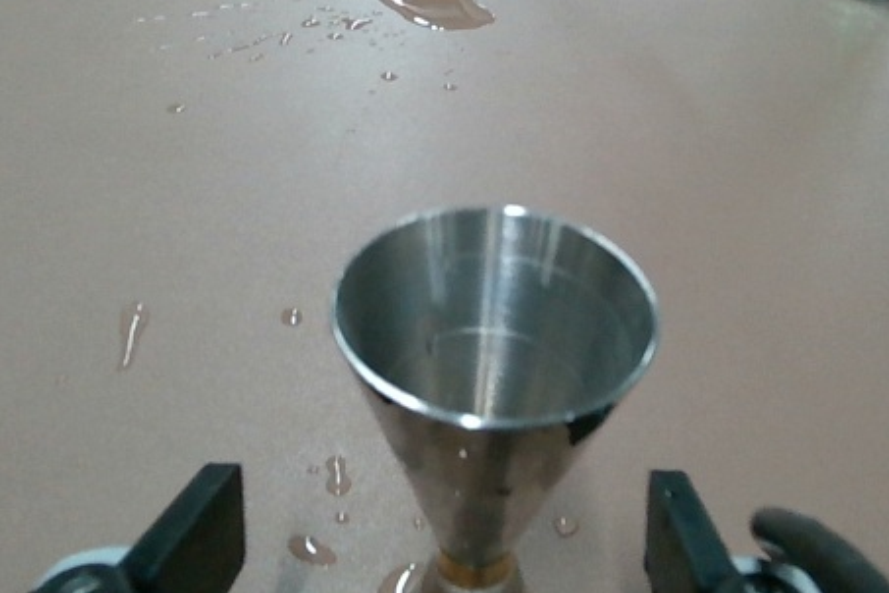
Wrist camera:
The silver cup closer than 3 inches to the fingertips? yes
